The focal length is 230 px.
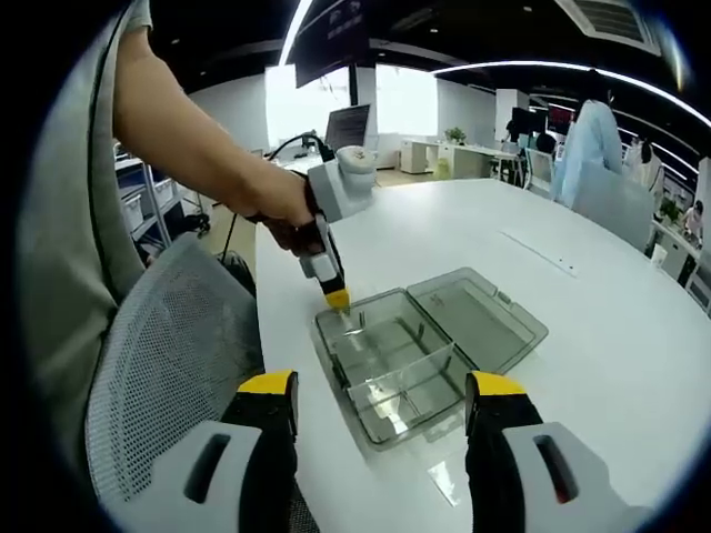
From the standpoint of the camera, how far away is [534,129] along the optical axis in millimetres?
2631

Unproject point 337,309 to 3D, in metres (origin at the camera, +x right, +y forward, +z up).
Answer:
(-0.045, 0.274, -0.047)

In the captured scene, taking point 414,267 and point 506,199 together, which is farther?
point 506,199

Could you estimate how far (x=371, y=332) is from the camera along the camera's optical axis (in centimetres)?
29.5

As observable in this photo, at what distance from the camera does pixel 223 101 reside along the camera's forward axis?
258.0 cm

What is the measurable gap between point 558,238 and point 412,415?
63.5 cm

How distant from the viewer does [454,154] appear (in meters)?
3.531

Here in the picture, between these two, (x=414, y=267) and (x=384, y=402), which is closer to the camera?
(x=384, y=402)

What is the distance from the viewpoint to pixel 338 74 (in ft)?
9.962

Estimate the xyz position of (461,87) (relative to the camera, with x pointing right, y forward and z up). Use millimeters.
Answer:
(2075, 4043, 4380)

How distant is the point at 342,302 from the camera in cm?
28.3

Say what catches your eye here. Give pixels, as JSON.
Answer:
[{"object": "grey mesh chair", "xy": [167, 355]}, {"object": "clear grey box", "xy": [391, 372]}]

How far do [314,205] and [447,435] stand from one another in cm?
27.1

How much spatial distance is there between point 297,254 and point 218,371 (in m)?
0.176

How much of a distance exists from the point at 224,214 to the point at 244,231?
1077mm

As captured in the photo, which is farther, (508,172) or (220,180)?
(508,172)

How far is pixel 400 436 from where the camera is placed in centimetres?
14.6

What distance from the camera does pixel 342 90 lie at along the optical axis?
3220mm
